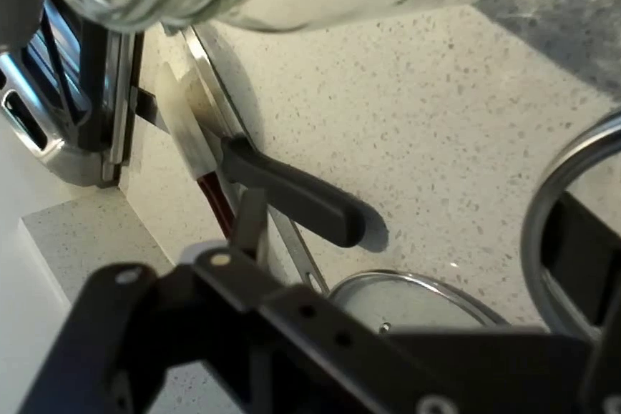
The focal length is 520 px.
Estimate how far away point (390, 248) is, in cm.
31.2
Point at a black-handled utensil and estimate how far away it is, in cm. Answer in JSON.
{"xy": [302, 196], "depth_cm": 32.6}
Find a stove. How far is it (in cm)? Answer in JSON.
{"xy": [55, 86], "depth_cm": 53.0}
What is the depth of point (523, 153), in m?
0.236
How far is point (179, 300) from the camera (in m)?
0.112
